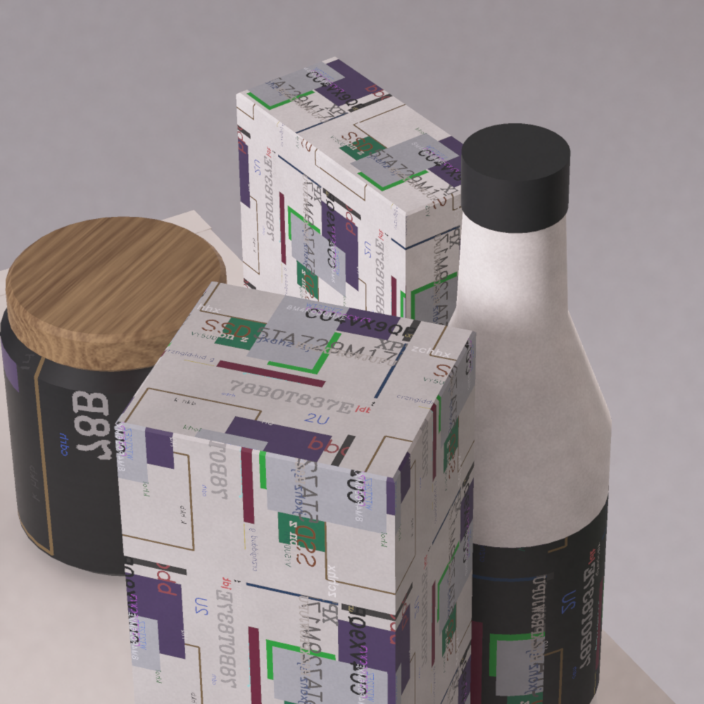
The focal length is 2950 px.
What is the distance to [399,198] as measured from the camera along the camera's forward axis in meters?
0.888

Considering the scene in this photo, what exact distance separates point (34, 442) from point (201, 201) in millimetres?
2216

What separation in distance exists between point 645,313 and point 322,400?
2.273m

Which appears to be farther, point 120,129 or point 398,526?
point 120,129

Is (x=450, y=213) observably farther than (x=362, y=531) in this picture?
Yes

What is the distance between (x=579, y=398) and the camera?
84.2cm

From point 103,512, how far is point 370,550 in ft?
0.839

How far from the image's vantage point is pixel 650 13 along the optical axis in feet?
11.574

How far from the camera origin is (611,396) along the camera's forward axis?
2.908m

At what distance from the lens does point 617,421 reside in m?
2.874

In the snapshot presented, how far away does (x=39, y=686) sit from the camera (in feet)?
3.205

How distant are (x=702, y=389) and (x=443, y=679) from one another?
6.901 ft

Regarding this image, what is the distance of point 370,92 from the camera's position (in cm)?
93.9

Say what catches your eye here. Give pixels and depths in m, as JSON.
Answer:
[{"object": "bottle", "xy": [530, 429], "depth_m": 0.835}]

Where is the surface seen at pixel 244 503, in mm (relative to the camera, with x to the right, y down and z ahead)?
(-28, 39, 764)

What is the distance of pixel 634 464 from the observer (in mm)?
2818

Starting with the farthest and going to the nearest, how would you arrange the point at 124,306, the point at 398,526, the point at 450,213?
the point at 124,306
the point at 450,213
the point at 398,526

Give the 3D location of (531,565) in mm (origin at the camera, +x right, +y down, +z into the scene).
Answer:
(52, 62, 857)
